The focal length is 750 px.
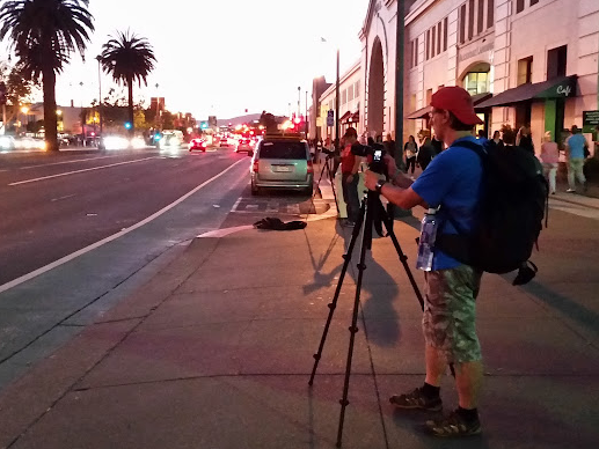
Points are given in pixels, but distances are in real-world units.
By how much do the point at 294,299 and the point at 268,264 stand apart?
2.12 metres

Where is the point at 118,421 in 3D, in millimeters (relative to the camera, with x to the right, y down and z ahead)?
(-1087, 1188, 4506)

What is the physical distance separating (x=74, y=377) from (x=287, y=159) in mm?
16742

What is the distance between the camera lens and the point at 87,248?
1186 centimetres

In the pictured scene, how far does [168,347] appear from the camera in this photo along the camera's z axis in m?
6.05

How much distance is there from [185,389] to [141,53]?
238 ft

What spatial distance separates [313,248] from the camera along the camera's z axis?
1102cm

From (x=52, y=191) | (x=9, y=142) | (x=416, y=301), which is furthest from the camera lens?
(x=9, y=142)

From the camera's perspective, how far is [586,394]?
4751mm

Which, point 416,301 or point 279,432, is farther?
point 416,301

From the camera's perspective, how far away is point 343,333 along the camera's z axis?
629 centimetres

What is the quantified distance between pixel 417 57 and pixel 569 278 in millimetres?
41908

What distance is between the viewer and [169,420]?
14.7 ft

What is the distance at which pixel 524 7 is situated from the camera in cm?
2649

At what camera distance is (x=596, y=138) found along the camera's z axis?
20.3 m

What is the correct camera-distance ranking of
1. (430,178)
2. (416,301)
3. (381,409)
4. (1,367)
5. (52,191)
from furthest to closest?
1. (52,191)
2. (416,301)
3. (1,367)
4. (381,409)
5. (430,178)

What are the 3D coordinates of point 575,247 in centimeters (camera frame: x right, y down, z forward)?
(382, 31, 1039)

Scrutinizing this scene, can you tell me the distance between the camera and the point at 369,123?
6266cm

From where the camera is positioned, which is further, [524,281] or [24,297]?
[24,297]

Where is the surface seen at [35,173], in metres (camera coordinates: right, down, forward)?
(-10.88, -2.13, 30.66)

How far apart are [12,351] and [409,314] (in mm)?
3503

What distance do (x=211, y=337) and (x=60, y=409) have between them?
5.66 ft

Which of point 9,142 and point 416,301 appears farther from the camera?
point 9,142
